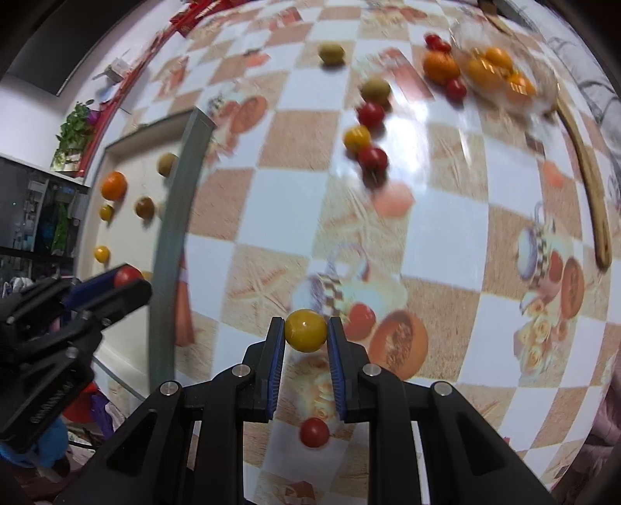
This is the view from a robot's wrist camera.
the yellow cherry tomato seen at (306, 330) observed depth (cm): 11.1
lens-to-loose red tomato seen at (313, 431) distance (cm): 13.7
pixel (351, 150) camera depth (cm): 16.1
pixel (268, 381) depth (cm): 7.5
